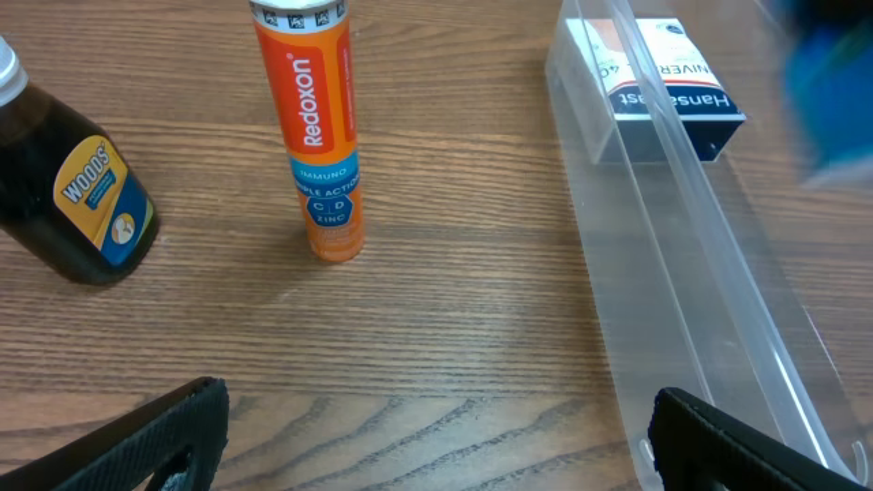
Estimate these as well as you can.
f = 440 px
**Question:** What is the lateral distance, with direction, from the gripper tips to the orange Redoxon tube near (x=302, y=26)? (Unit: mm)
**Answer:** left 36 mm

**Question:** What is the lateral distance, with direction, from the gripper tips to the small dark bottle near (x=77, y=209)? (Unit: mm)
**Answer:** left 139 mm

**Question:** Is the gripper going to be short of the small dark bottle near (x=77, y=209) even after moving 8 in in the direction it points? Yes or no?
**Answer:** no

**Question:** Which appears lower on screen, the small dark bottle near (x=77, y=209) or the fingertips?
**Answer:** the fingertips

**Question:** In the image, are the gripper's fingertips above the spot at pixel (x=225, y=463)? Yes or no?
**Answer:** yes

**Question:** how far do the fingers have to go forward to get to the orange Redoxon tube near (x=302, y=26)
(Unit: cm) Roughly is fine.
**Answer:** approximately 6 cm

